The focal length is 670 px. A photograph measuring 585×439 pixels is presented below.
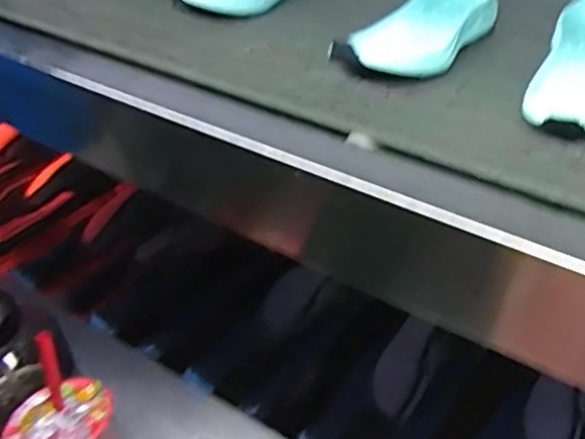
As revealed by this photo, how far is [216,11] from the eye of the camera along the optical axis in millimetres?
684

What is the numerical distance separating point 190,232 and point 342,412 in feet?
1.236

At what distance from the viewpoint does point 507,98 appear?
50.9 centimetres

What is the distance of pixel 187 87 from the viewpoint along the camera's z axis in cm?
59.6

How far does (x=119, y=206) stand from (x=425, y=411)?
64.2 cm

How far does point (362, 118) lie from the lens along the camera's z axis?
0.510 metres

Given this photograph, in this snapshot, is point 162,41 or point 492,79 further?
point 162,41

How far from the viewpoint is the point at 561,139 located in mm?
457

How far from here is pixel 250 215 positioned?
81.6 centimetres

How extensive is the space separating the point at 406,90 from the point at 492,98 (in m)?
0.071

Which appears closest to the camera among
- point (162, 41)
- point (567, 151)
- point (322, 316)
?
point (567, 151)

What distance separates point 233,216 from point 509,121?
0.411 metres

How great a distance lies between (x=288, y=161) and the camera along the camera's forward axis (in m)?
0.470

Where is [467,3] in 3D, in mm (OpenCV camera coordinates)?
(160, -198, 591)

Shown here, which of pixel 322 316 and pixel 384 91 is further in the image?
pixel 322 316

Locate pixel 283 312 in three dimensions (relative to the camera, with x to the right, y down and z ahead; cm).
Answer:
(-0.5, 12.8, 97.2)

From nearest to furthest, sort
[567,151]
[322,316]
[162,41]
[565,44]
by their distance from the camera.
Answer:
[567,151], [565,44], [162,41], [322,316]

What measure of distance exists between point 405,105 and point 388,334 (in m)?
0.464

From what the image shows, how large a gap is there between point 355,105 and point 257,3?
235mm

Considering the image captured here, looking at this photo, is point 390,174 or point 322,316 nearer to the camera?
point 390,174

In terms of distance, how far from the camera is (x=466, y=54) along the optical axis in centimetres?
58.1

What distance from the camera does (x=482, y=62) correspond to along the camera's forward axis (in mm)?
567

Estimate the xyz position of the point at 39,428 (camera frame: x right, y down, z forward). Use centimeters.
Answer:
(-22.2, 19.1, 69.0)
